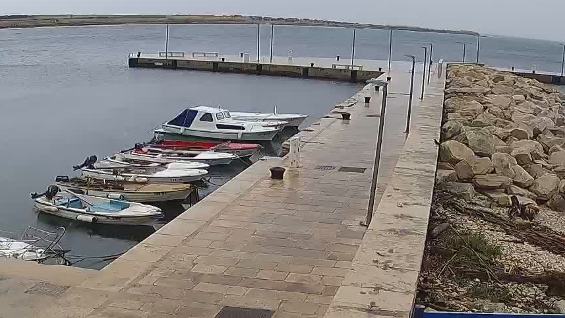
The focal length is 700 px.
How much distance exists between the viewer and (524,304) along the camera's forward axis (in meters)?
8.64

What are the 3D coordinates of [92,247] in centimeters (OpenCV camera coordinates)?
(-525, 243, 1885)

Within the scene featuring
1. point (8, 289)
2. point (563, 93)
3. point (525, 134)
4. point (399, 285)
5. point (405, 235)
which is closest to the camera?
point (399, 285)

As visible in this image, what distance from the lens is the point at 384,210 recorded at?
27.5 ft

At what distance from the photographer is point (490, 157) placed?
17755 mm

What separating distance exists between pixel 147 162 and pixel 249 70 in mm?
37677

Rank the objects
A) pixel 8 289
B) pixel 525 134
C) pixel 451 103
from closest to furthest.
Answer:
pixel 8 289, pixel 525 134, pixel 451 103

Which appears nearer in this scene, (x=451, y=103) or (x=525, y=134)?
(x=525, y=134)

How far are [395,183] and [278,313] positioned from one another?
3614 millimetres

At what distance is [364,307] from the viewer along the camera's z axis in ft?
17.2

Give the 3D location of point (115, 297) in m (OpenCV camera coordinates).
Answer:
(-1.81, 1.51, 7.42)

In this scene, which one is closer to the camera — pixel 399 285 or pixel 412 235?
pixel 399 285

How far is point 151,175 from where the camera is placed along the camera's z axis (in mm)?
22022

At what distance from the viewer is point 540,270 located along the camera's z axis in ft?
33.7

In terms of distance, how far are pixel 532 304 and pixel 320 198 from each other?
13.4ft

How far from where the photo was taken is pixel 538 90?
41.3 meters

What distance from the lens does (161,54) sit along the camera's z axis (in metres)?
77.1

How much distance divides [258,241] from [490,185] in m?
7.70

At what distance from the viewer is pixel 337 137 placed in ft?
62.1

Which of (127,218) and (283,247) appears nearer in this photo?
(283,247)

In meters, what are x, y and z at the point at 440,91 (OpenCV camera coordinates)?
(6.19, -2.66, 29.57)

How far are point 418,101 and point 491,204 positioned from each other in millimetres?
12678

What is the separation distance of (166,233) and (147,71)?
2250 inches
